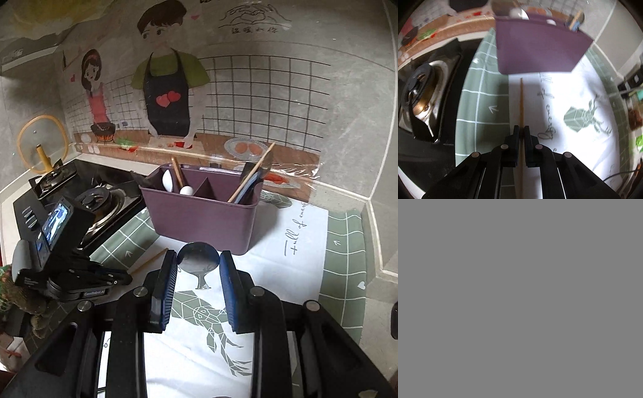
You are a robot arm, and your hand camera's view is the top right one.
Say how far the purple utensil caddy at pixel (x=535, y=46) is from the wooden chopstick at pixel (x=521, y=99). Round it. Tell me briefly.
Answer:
Around 9 cm.
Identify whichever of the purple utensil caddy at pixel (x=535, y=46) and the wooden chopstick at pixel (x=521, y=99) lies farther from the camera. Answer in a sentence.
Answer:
It's the wooden chopstick.
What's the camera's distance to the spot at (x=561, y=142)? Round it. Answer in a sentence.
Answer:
The spot at (x=561, y=142) sits about 13 cm away.
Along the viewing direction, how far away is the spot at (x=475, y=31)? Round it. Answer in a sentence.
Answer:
Its depth is about 24 cm.
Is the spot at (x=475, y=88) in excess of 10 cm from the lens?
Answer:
Yes.
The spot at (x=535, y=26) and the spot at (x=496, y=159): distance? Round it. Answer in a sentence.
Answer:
The distance is about 15 cm.
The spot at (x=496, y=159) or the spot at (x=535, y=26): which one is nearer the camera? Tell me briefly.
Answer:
The spot at (x=496, y=159), I think.
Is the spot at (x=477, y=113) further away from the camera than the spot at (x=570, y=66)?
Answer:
No.
